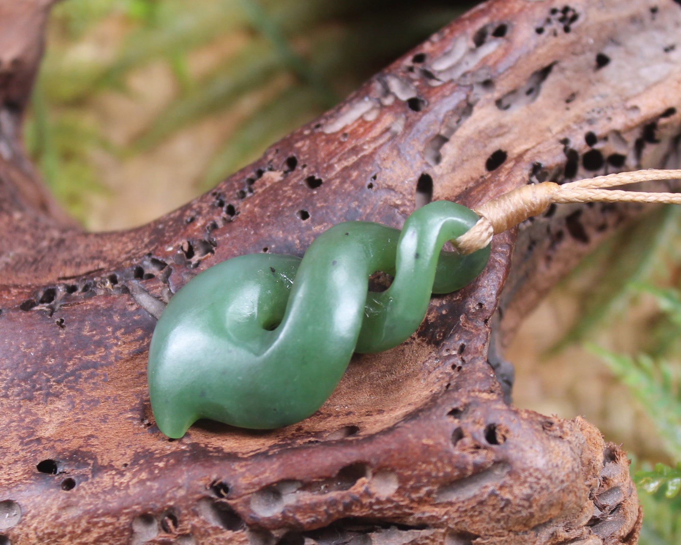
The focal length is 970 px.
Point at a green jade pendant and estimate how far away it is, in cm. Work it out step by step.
Location: (298, 321)
Endpoints: (151, 394), (478, 217)
Apparent span = sqrt((478 - 151)^2 + (394 - 217)^2) = 372 px
True span ≈ 4.2 cm
Distance = focal length * true span / apparent span = 970 * 4.2 / 372 = 11.0 cm
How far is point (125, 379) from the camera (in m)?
0.12
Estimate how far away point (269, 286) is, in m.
0.11
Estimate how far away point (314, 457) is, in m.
0.11
